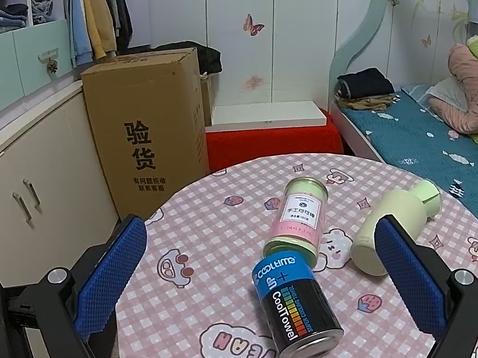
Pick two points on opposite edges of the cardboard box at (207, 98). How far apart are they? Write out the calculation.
Real span ~ 29.1 cm
Edges: (206, 126), (208, 74)
Span in pixels = sqrt((208 - 206)**2 + (126 - 74)**2) = 52 px
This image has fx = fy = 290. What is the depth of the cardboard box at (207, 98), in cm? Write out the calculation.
Depth = focal length * real span / span in pixels = 290 * 29.1 / 52 = 162.3 cm
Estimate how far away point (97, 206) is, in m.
1.127
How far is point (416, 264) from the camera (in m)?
0.076
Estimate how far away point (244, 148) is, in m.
1.556
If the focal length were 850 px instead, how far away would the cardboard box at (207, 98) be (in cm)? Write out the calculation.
Depth = focal length * real span / span in pixels = 850 * 29.1 / 52 = 475.7 cm
